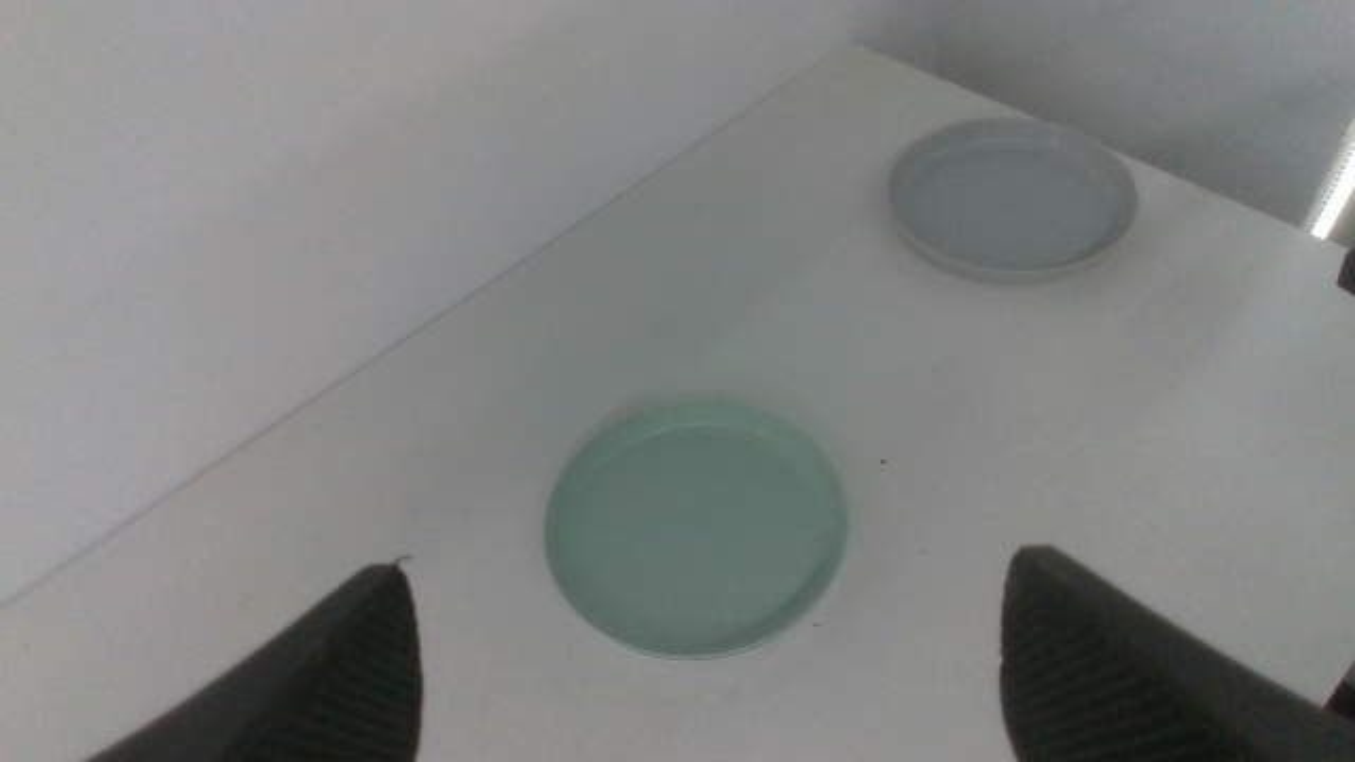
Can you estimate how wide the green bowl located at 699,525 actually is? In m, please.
about 0.188 metres
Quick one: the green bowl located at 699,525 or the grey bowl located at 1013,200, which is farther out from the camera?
the grey bowl
